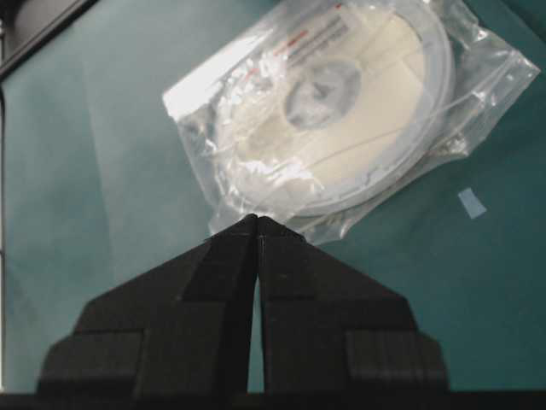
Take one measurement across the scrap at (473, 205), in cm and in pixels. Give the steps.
Real size ≈ 1.7 cm
Edge pixels: (461, 190), (480, 215)
Apparent size = √((480 - 461)² + (215 - 190)²) = 31 px
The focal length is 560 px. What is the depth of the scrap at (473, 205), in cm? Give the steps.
Depth = focal length × real size / apparent size = 560 × 1.7 / 31 = 30.7 cm
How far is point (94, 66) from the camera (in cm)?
54.9
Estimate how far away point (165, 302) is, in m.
0.089
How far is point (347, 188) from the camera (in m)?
0.341
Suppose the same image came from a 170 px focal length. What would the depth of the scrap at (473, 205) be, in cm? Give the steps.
Depth = focal length × real size / apparent size = 170 × 1.7 / 31 = 9.3 cm
